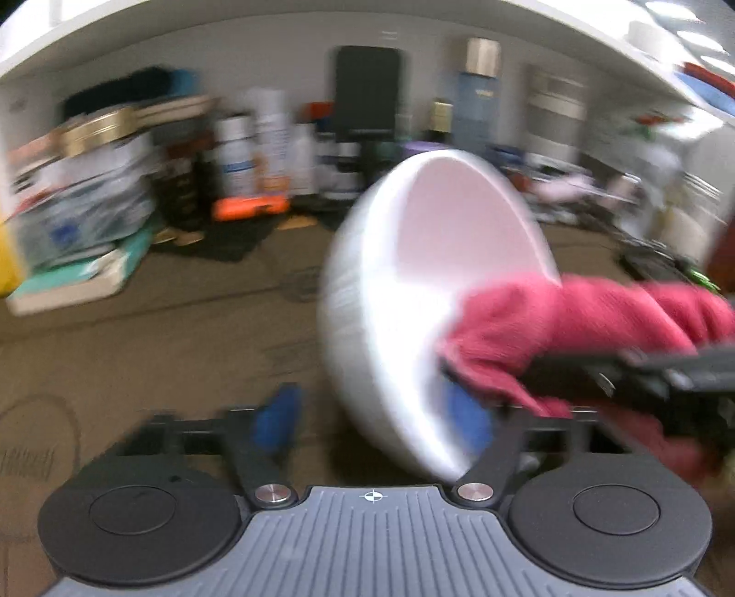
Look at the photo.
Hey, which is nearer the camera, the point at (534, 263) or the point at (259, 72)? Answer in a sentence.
Of the point at (259, 72) and the point at (534, 263), the one nearer the lens is the point at (534, 263).
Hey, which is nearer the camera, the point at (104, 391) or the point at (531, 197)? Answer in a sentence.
Of the point at (531, 197) and the point at (104, 391), the one nearer the lens is the point at (104, 391).
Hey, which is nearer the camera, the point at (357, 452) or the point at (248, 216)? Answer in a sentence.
Of the point at (248, 216) and the point at (357, 452), the one nearer the lens is the point at (357, 452).
